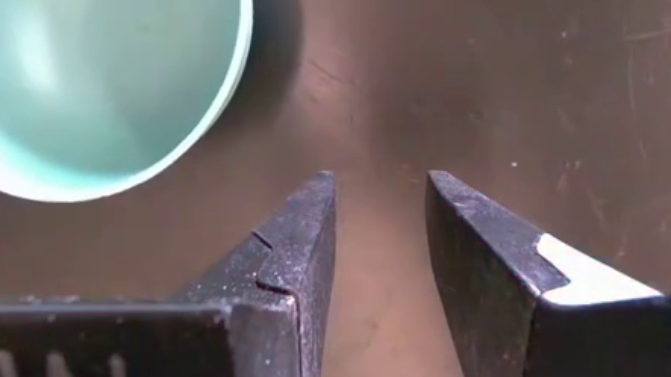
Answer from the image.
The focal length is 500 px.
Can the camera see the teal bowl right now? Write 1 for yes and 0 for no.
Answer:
1
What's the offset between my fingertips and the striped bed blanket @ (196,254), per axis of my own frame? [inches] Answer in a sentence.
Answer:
No striped bed blanket in view, so I can't say.
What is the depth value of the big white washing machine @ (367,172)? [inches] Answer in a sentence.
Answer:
I can't answer that: there isn't a big white washing machine in the photo.
